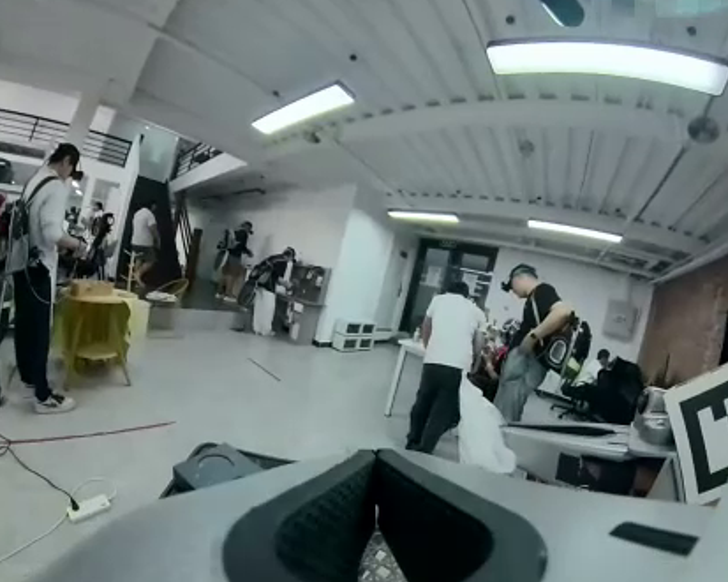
[request] Does pixel (328, 305) lie beyond 29 ft of the camera? Answer in JSON.
[reply] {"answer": false}
[request] Along the optical axis, what's the offset from pixel (482, 108) to pixel (420, 177) (feet)? Answer in JSON.
[reply] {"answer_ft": 6.1}
[request] What's the length of the vector from pixel (482, 108) to pixel (393, 385) (feet)? Answer in JSON.
[reply] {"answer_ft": 8.6}
